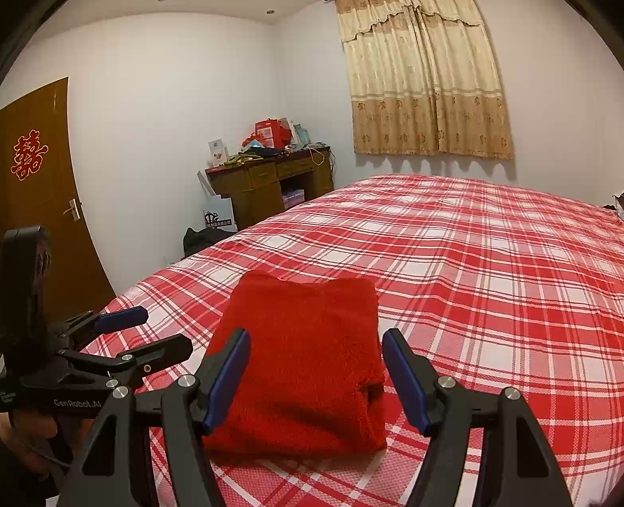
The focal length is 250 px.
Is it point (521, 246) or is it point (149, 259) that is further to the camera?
point (149, 259)

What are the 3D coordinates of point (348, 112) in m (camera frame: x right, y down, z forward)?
(0.360, -1.436, 2.164)

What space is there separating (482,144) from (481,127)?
0.145 m

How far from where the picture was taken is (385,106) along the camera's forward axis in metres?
1.866

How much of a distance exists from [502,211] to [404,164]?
1.645m

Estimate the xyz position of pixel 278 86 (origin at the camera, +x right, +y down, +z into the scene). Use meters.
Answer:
(-0.399, -1.992, 2.401)

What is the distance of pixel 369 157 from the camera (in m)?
2.268

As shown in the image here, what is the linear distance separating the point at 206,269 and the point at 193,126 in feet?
6.274

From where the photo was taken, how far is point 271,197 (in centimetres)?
193.7

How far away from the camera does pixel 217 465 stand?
0.150 metres

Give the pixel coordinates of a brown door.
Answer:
[42, 192]

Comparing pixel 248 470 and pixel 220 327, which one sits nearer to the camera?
pixel 248 470

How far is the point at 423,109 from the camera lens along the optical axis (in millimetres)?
1651

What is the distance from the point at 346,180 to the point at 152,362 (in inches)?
102.87

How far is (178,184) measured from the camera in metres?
1.798

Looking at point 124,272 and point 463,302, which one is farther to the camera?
point 124,272

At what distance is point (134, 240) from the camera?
1559mm

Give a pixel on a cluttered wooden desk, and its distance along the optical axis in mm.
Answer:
(269, 180), 1889 mm

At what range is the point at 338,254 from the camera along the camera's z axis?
1.665 feet
